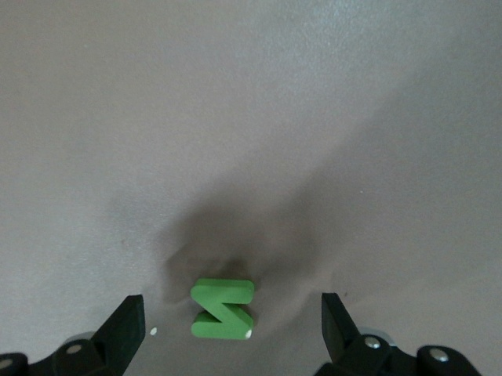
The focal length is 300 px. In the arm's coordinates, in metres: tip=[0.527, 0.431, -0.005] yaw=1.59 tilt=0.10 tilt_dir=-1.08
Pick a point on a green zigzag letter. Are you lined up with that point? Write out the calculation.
Green zigzag letter: at (223, 309)
Going straight down, the gripper lands at: (232, 299)
Error right in the image ≈ -0.004 m
Error up in the image ≈ -0.001 m
Image right, in the arm's axes = (cos(yaw), sin(yaw)) = (cos(1.59), sin(1.59)) = (-0.019, 1.000)
Image up, in the arm's axes = (-sin(yaw), cos(yaw)) = (-1.000, -0.019)
Move = error right * image right + error up * image up = -0.004 * (-0.019, 1.000) + (-0.001) * (-1.000, -0.019) = (0.001, -0.004) m
Goal = tip + move = (0.527, 0.431) + (0.001, -0.004) = (0.528, 0.427) m
Length of the move = sqrt(0.001^2 + (-0.004)^2) = 0.004 m
Lined up (within 0.02 m)? 0.004 < 0.02, so yes
